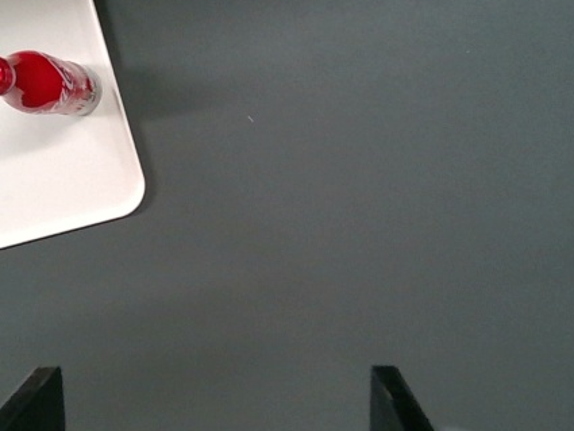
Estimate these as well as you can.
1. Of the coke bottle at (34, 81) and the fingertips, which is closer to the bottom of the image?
The fingertips
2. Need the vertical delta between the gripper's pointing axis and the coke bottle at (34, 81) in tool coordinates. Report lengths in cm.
11 cm up
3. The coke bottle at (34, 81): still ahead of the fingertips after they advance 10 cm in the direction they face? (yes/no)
Yes
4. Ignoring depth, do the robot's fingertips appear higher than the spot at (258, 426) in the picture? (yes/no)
Yes
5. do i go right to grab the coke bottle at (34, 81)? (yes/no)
No
